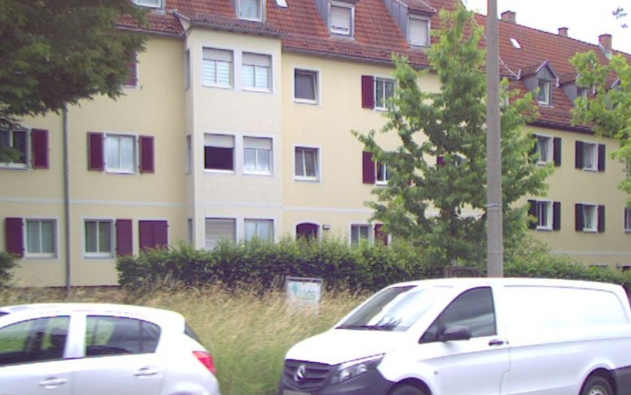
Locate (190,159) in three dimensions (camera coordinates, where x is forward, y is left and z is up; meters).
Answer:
(27.33, 4.40, 1.26)

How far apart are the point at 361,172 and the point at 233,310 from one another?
20.3 m

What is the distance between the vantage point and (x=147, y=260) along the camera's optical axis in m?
19.8

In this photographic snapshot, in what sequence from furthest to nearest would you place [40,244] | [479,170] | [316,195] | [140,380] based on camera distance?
[316,195] > [40,244] > [479,170] > [140,380]

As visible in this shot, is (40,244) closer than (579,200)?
Yes

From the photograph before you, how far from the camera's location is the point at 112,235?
88.3ft

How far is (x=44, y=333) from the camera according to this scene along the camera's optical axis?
25.5 ft

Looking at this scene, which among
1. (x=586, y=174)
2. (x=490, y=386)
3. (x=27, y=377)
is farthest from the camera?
(x=586, y=174)

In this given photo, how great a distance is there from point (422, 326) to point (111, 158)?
20931 millimetres

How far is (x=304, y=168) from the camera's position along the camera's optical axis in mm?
32884

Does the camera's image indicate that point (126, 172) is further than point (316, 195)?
No

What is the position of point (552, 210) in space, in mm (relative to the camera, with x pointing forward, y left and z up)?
(36998, -11218, -638)

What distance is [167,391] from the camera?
23.5 ft

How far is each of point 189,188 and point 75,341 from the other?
20.8m

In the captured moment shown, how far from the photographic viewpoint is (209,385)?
7404mm

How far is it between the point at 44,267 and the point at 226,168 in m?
7.08

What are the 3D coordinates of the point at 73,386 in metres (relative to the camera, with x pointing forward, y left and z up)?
(6.60, 2.15, -1.59)

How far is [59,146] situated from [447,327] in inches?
813

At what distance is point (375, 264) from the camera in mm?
23361

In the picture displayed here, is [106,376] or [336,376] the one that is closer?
[106,376]

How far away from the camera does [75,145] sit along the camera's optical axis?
87.2 ft

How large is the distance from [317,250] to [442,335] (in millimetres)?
13682

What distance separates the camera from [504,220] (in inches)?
631
